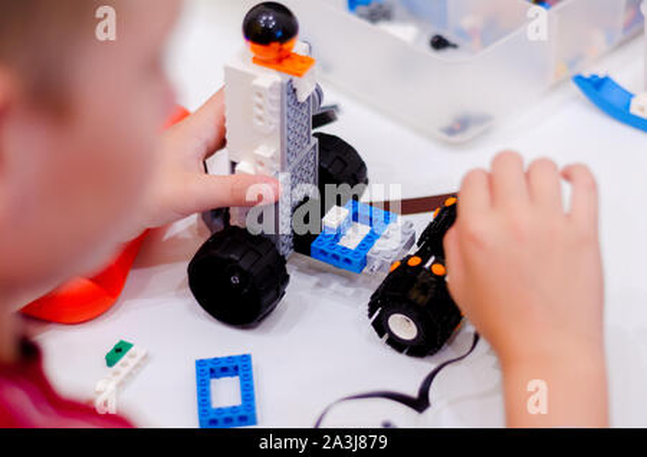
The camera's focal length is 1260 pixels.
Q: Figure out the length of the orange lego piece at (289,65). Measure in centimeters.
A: about 3.0 cm
